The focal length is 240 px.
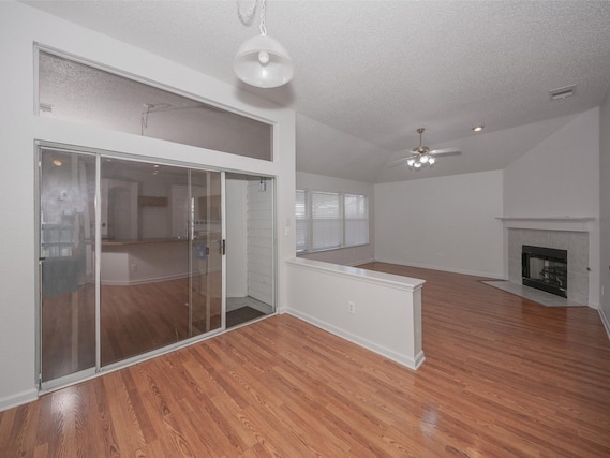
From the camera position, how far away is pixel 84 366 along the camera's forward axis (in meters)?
2.09

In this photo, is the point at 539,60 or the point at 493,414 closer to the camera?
the point at 493,414

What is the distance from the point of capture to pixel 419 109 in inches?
147

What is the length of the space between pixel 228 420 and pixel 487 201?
6941mm

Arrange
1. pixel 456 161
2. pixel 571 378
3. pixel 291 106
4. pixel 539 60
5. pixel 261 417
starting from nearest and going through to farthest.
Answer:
pixel 261 417 < pixel 571 378 < pixel 539 60 < pixel 291 106 < pixel 456 161

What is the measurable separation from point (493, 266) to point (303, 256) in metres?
4.62

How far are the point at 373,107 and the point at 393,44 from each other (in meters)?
1.40

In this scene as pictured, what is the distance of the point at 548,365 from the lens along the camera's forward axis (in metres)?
2.38

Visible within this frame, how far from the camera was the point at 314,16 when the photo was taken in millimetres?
1946

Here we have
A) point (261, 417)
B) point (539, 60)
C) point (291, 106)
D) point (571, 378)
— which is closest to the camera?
point (261, 417)

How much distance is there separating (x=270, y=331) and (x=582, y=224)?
17.8 ft

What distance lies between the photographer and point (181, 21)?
2.01 metres

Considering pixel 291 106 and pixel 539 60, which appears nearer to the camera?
pixel 539 60

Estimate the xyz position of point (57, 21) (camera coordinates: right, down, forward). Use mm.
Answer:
(-2077, -1731, 1916)

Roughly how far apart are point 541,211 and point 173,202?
6.69 meters

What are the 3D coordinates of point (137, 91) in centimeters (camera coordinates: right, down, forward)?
(-174, -142, 239)

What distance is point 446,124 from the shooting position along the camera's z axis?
4.35 m

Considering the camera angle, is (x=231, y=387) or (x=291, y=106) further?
(x=291, y=106)

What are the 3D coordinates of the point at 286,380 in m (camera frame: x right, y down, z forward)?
(-0.17, 1.36, 2.11)

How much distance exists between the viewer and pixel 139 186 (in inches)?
94.0

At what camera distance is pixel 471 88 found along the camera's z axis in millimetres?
3128

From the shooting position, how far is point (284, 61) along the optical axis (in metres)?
1.30

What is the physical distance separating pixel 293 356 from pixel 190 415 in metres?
1.05
